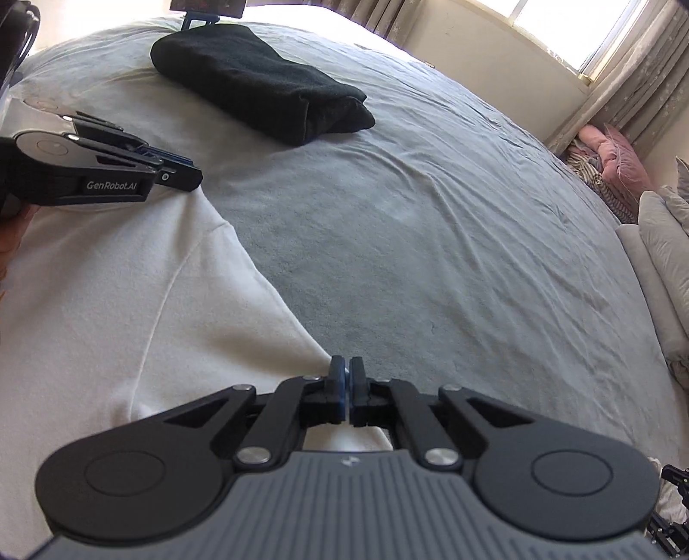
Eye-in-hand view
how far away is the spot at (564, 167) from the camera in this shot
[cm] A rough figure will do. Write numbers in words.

ninety-eight centimetres

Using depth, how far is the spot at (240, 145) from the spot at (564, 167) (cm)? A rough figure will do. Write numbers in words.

one hundred twenty-three centimetres

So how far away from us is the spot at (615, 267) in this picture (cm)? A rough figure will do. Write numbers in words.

fifty-nine centimetres

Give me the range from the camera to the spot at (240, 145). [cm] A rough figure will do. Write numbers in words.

twenty-six centimetres

